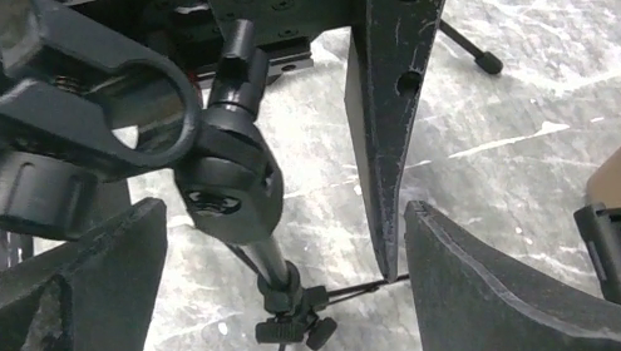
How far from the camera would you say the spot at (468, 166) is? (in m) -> About 0.427 m.
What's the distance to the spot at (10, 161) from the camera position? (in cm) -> About 10.0 cm.
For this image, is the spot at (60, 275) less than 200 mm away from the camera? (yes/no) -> Yes.
